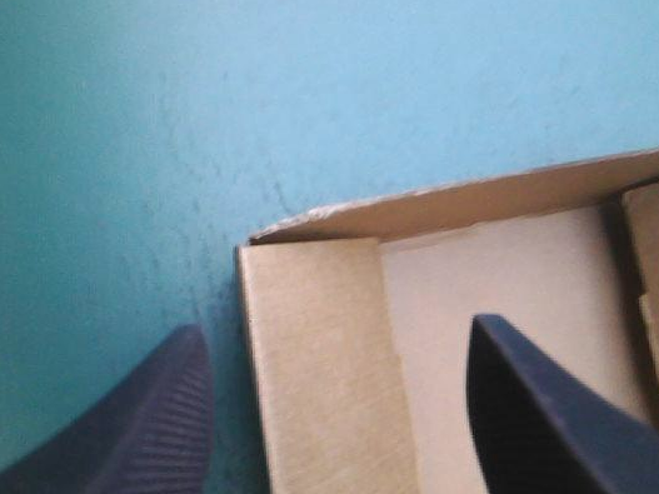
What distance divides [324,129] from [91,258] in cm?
15.3

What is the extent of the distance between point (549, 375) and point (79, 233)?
30.1cm

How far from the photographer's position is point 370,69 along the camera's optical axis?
38.7 centimetres

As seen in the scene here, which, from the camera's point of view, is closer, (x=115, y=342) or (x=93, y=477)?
(x=93, y=477)

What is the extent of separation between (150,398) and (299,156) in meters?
0.291

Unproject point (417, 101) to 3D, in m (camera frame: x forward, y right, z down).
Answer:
(0.390, 0.056, -0.093)

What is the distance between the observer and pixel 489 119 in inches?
15.63

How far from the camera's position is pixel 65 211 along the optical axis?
0.342m

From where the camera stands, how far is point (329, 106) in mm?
379

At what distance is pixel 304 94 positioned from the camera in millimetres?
377

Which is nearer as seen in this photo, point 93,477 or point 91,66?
point 93,477

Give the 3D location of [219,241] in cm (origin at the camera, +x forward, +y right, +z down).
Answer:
(35.5, -6.3, -0.3)

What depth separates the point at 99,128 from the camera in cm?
35.3

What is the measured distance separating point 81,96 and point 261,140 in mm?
105

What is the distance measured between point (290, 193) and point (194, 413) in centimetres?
26.5

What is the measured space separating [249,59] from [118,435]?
1.061 feet

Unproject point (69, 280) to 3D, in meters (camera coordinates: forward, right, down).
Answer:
(0.333, -0.138, 0.018)

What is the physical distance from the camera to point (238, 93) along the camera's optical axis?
0.370 m

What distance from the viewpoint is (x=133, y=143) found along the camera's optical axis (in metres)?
0.355

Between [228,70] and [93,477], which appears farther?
[228,70]

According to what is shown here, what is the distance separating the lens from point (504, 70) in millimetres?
402
